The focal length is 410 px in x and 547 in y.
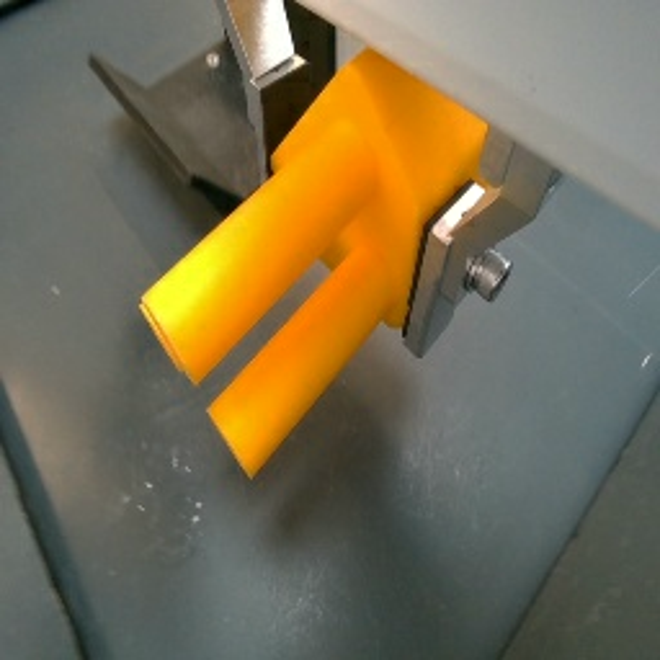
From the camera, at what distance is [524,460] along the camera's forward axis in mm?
176

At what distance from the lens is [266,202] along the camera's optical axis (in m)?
0.103

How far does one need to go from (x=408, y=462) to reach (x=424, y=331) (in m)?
0.067

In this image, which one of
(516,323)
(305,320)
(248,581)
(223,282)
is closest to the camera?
(223,282)

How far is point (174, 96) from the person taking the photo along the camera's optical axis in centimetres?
28.2

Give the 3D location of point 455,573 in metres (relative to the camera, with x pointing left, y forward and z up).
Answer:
(-0.052, 0.158, -0.071)

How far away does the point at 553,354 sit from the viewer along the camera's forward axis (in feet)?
0.646

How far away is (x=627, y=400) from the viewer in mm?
186

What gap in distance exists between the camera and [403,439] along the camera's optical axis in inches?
7.14

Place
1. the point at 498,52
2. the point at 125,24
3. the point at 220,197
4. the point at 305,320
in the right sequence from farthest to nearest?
1. the point at 125,24
2. the point at 220,197
3. the point at 305,320
4. the point at 498,52

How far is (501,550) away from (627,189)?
136mm

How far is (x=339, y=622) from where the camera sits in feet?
0.501

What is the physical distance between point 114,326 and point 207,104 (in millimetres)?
136

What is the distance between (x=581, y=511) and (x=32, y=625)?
8.35 inches

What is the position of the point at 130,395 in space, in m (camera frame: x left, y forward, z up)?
(0.093, 0.195, -0.023)

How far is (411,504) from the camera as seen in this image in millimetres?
170

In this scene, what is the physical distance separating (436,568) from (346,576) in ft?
0.118

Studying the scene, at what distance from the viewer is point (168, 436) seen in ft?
0.609

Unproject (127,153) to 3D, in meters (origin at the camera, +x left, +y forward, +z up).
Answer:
(0.131, 0.269, 0.090)

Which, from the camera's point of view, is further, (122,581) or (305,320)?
(122,581)

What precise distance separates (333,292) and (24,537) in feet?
0.470

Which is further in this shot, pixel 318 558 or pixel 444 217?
pixel 318 558

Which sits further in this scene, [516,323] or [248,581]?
[516,323]
